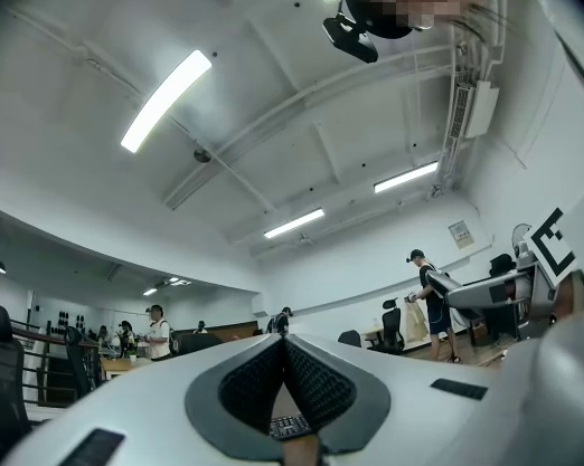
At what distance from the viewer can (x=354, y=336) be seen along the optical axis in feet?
9.580

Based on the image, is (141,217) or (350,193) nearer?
(141,217)

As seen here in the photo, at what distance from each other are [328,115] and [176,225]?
10.447 feet

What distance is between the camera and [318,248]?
4.481 meters

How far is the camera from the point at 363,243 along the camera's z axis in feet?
13.178

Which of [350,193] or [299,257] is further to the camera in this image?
[299,257]

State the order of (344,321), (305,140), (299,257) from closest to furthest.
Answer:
(305,140) → (344,321) → (299,257)

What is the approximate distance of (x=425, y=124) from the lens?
2.335m

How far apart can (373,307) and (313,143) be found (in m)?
3.605

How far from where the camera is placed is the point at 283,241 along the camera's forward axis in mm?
4566

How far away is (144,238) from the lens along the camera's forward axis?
2.158m

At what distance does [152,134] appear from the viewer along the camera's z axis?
5.951 ft

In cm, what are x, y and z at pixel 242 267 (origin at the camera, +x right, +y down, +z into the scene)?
(-130.6, 90.0, 422.7)

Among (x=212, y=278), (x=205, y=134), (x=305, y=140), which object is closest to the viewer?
(x=205, y=134)

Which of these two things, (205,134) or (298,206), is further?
(298,206)

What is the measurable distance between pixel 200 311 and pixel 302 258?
429.7 centimetres

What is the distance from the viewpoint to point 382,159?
3.007m

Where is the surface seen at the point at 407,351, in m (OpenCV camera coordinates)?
(2.436, 2.393, 2.592)

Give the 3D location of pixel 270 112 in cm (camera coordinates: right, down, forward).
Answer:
(-26.8, -156.1, 194.2)

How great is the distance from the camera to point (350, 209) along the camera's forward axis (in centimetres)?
395.0

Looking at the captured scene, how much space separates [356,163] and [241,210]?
2525 mm

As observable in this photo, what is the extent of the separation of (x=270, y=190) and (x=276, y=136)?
113.6 centimetres

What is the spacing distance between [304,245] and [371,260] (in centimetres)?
183.0
